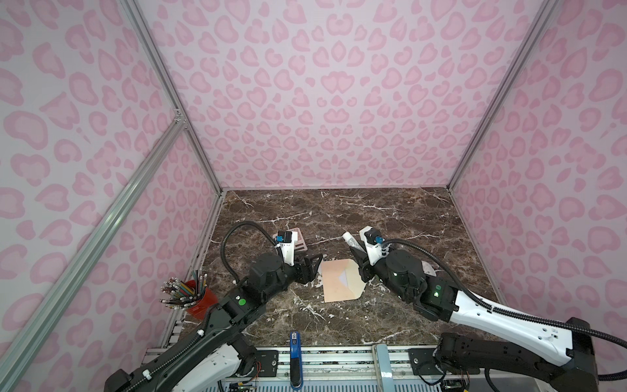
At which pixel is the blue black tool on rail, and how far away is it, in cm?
(295, 340), 75.6 cm
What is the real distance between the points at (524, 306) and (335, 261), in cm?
66.9
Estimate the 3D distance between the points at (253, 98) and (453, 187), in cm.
103.0
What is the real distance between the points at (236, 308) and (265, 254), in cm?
12.9
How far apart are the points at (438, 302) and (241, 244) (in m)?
0.782
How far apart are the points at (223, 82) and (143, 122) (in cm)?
29.6
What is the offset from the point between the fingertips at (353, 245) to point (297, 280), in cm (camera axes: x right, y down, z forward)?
-15.7, 8.7, -5.0
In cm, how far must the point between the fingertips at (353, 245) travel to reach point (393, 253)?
18.7
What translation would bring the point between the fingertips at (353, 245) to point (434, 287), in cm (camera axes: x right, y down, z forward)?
15.0, 6.2, -18.4
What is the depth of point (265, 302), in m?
0.558
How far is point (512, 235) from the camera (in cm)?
90.1
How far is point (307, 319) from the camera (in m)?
0.834
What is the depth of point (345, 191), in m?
1.225
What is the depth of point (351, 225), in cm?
109.1
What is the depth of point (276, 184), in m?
1.254
